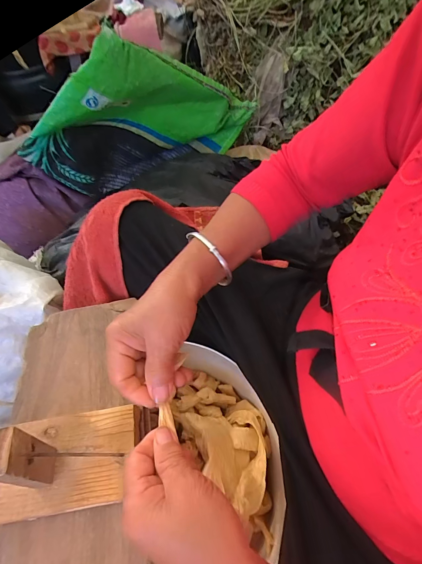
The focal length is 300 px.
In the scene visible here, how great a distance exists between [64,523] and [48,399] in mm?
131

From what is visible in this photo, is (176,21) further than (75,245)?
Yes

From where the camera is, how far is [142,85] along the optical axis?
58.4 cm

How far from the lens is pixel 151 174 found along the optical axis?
0.620 meters

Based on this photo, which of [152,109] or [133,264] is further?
[152,109]

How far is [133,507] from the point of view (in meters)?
0.206

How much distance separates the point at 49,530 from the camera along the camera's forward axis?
0.296 meters

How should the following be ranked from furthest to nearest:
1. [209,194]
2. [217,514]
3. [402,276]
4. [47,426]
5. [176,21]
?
[176,21], [209,194], [47,426], [402,276], [217,514]

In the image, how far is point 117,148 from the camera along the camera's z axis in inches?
29.71

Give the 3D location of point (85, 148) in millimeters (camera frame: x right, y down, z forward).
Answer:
(-294, -313, 707)

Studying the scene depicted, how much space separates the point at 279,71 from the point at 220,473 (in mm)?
827

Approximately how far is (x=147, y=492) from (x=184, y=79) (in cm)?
66.9

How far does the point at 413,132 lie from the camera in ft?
0.672

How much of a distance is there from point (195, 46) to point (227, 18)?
0.322m

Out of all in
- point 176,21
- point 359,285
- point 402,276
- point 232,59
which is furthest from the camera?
point 176,21

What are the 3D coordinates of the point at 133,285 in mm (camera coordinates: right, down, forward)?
(-113, 5, 440)

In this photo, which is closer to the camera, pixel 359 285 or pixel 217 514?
pixel 217 514

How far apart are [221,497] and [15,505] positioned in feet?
0.742

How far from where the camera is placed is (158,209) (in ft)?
1.492

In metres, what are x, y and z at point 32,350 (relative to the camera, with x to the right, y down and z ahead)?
(-0.243, 0.093, 0.411)

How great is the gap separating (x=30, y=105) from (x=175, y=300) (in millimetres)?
1130

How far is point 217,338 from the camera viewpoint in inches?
16.00

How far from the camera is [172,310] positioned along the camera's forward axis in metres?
0.266
